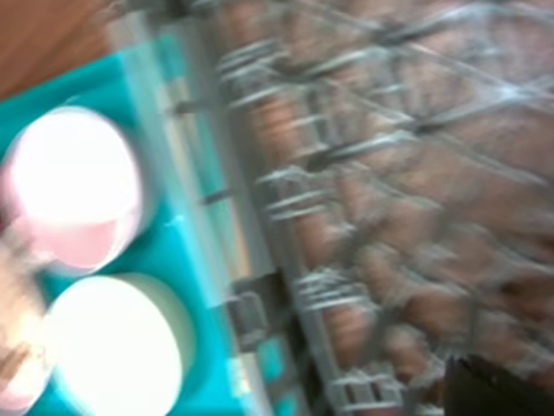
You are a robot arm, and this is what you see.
> Left or right of the gripper: the teal tray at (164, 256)?
A. left
B. right
A
> What's the approach-axis offset to the teal tray from the fingertips?
A. 276 mm
B. 421 mm
A
